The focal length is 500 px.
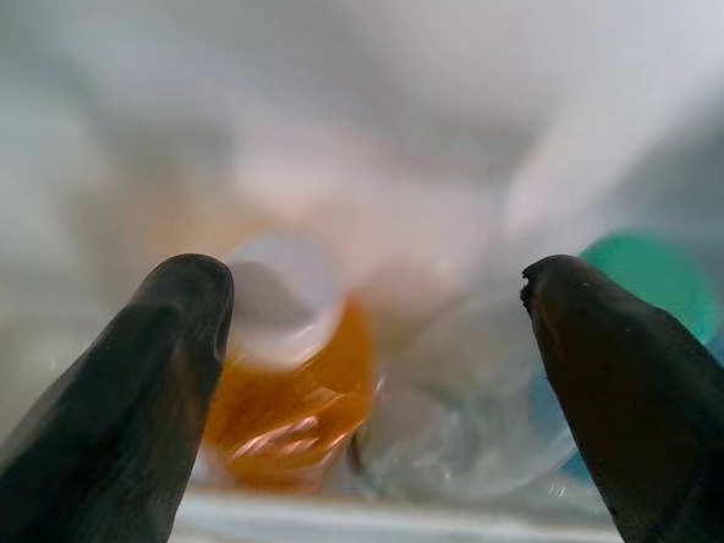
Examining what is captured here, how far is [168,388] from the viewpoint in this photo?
0.066m

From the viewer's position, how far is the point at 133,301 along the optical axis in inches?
3.06

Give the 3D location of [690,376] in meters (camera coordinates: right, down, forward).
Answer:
(0.042, 0.013, 0.064)

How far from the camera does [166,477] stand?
71 millimetres

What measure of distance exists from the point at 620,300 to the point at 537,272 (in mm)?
20

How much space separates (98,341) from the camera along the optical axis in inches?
2.70

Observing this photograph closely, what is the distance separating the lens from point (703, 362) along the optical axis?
6.6 cm

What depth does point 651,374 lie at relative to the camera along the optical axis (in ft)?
0.220

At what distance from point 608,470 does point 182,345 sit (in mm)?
67

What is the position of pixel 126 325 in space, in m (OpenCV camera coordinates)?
(-0.033, 0.008, 0.070)

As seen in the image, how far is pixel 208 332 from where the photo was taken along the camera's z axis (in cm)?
8.0

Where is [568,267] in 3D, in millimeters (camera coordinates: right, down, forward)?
(38, -1, 92)

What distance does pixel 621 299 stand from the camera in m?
0.080

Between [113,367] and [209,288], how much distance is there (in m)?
0.024

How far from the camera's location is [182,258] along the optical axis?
93 mm
